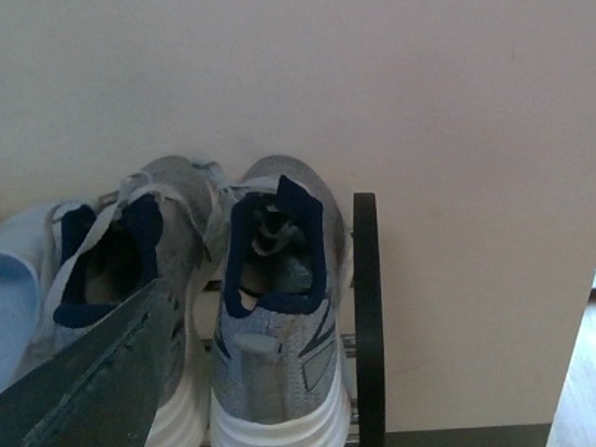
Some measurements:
How far would my fingertips travel in a straight line to get to the floor sneaker at 278,424?
A. 25.2 in B. 7.3 in C. 11.0 in D. 16.6 in
C. 11.0 in
